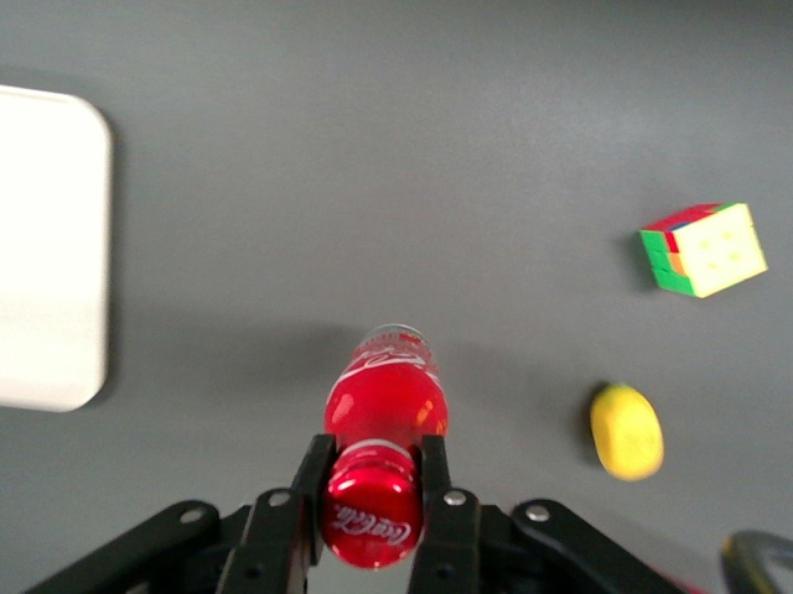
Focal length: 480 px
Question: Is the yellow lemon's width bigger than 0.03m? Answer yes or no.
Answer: yes

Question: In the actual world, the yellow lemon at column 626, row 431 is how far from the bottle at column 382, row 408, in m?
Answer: 0.297

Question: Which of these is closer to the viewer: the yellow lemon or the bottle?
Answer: bottle

